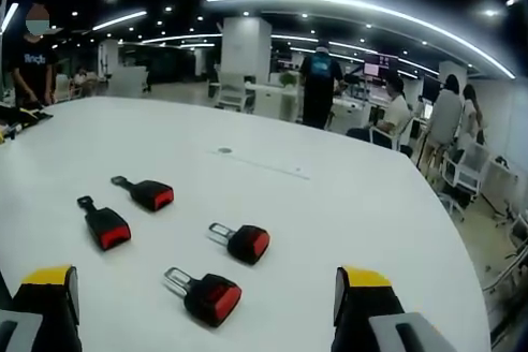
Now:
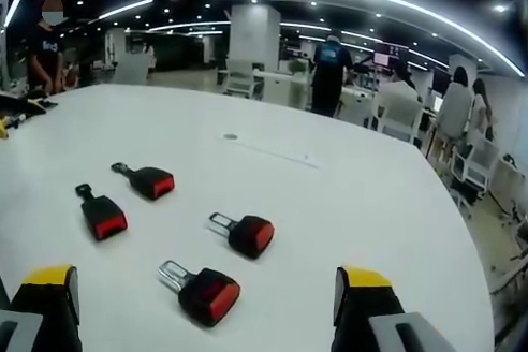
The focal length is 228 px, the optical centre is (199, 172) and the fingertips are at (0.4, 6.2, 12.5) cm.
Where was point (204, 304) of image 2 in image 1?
[209, 305]
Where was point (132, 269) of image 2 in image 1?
[138, 277]
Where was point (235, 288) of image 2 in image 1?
[237, 291]
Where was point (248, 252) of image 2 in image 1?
[246, 259]
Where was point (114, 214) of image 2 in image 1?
[117, 225]
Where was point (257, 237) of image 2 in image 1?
[254, 245]
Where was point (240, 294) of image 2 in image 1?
[242, 297]
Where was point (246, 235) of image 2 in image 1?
[244, 243]
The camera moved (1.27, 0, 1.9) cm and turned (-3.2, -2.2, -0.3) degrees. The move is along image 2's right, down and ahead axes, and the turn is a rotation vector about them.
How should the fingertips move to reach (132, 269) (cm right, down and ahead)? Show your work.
In image 1: (138, 277)
Lens distortion: large, but it has little effect on this depth
Without the rotation = (138, 277) rotated by (3.2, 2.2, 0.3) degrees = (148, 261)
Disparity in x = 148 - 132 = 16 px
Pixels from centre = 148 - 199 = -51 px
Depth = (focal length * move right - pixels from centre * move ahead) / disparity = (228 * 1.27 - (-51) * 1.9) / 16 = (289.56 - (-96.9)) / 16 = 386.46 / 16 = 24.2 cm
Right of the camera ~ -7.8 cm
Down from the camera ~ 11.4 cm
Offset = (right, down, depth) - fingertips = (-7.8, 11.4, 24.2) - (0.4, 6.2, 12.5) = (-8.2, 5.2, 11.7) cm
Is that point where the fingertips would close? no
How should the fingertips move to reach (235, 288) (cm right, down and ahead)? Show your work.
In image 1: (237, 291)
Lens distortion: too large to triangulate
Depth ~ 19.9 cm
Right of the camera ~ 3.5 cm
Down from the camera ~ 11.2 cm
Offset = (right, down, depth) - fingertips = (3.5, 11.2, 19.9) - (0.4, 6.2, 12.5) = (3.1, 5.0, 7.4) cm
Is that point where the fingertips would close? no
